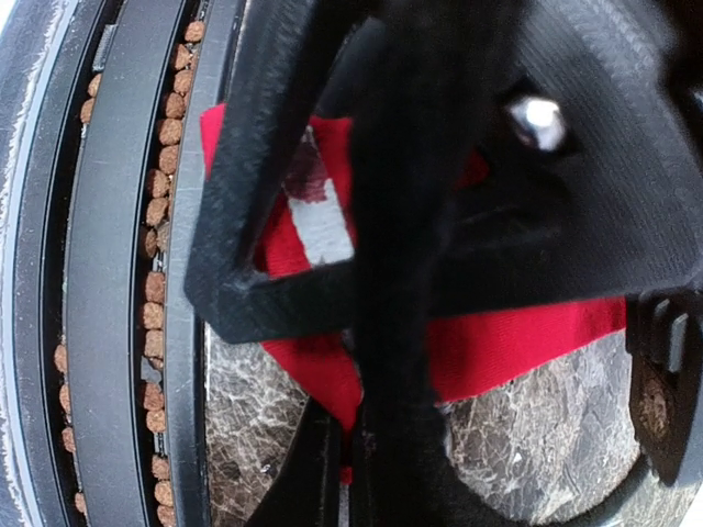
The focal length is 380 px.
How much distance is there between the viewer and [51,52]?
8.0 centimetres

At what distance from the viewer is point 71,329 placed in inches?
3.27

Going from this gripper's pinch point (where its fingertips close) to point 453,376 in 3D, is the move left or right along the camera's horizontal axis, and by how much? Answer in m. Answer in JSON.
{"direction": "right", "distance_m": 0.029}

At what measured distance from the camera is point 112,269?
0.283 feet

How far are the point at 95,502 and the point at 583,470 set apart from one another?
0.173 meters

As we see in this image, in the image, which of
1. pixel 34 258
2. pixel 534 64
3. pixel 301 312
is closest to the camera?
pixel 534 64

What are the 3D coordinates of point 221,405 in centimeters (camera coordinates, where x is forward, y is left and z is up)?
(9.0, 3.1, -3.7)

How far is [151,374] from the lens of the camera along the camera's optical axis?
0.090 m

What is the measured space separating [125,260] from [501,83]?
9.1cm

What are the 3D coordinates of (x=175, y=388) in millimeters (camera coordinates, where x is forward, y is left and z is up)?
(88, 43, -32)

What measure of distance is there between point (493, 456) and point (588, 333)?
0.166 feet

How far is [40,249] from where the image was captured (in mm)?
82

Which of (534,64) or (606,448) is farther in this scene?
(606,448)

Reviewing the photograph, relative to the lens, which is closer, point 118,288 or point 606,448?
point 118,288

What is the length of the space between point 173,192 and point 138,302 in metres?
0.031

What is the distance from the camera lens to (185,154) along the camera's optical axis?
0.091 m

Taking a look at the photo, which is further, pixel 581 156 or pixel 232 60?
pixel 232 60

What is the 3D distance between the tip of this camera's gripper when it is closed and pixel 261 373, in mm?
25

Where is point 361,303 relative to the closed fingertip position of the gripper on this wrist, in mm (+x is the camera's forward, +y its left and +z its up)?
(-28, -2, 24)

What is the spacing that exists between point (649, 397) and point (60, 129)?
0.179m

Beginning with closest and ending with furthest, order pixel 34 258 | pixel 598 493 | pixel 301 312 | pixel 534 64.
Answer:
pixel 534 64 < pixel 301 312 < pixel 34 258 < pixel 598 493

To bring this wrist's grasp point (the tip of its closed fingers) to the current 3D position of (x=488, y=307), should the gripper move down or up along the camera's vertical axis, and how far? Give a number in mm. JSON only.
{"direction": "up", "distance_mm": 24}

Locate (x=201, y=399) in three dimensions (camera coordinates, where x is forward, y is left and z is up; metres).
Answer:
(0.089, 0.036, -0.035)

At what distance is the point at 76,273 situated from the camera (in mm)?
84

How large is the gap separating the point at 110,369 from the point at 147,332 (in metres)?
0.015

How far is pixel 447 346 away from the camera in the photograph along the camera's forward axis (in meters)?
0.093

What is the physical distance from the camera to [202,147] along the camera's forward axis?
0.092 metres
